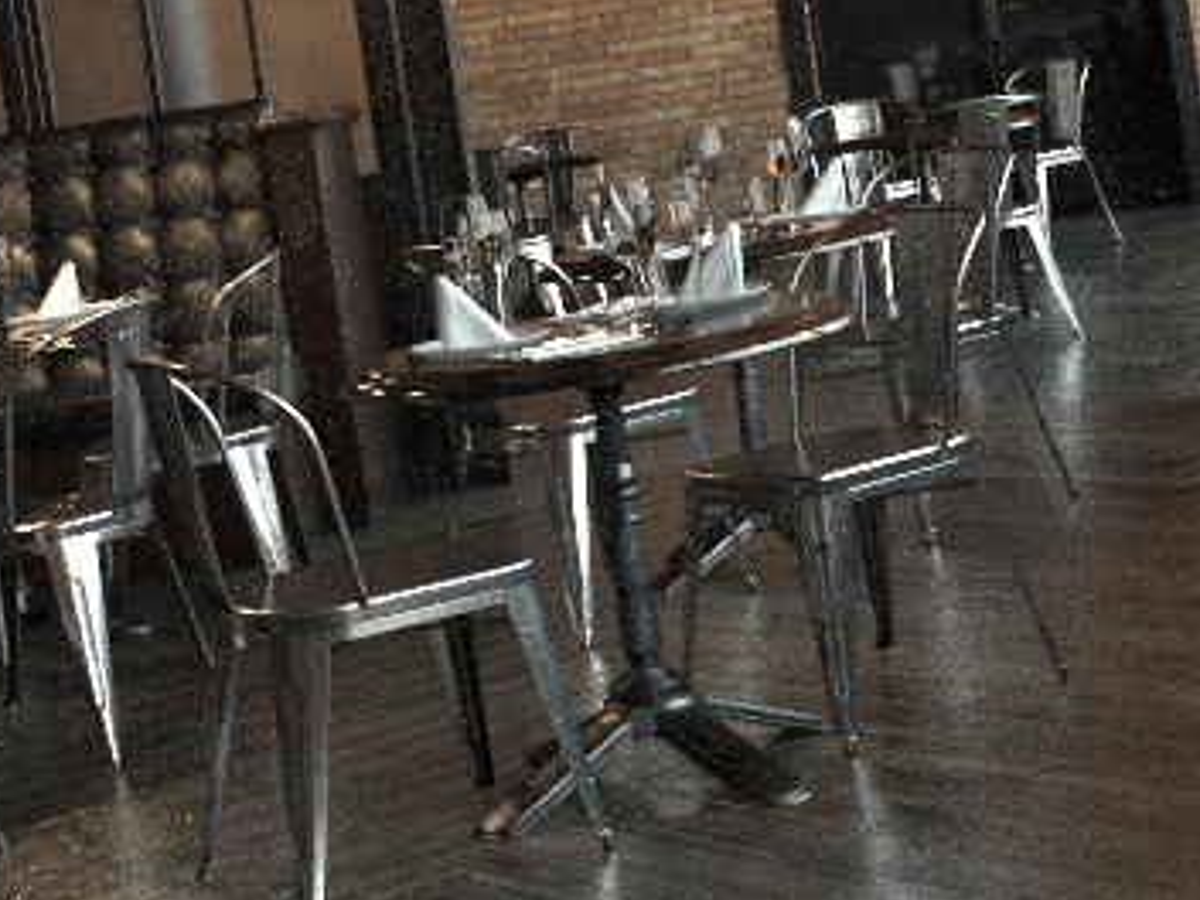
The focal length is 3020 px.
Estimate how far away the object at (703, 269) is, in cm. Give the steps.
Edge pixels: (659, 295), (753, 294)
Physical size ≈ 16.1 cm
Size in pixels = √((753 − 659)² + (295 − 294)²) = 94 px
Depth = focal length × physical size ÷ size in pixels = 3020 × 16.1 ÷ 94 = 517.3 cm
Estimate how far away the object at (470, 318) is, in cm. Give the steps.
Edge pixels: (416, 345), (540, 344)
Physical size ≈ 20.1 cm
Size in pixels = √((540 − 416)² + (345 − 344)²) = 124 px
Depth = focal length × physical size ÷ size in pixels = 3020 × 20.1 ÷ 124 = 489.5 cm
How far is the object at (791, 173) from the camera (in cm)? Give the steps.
Edge pixels: (787, 115), (794, 216)
Physical size ≈ 22.3 cm
Size in pixels = √((794 − 787)² + (216 − 115)²) = 101 px
Depth = focal length × physical size ÷ size in pixels = 3020 × 22.3 ÷ 101 = 666.8 cm
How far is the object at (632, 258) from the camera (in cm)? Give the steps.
Edge pixels: (616, 182), (635, 319)
Physical size ≈ 22.4 cm
Size in pixels = √((635 − 616)² + (319 − 182)²) = 138 px
Depth = focal length × physical size ÷ size in pixels = 3020 × 22.4 ÷ 138 = 490.2 cm
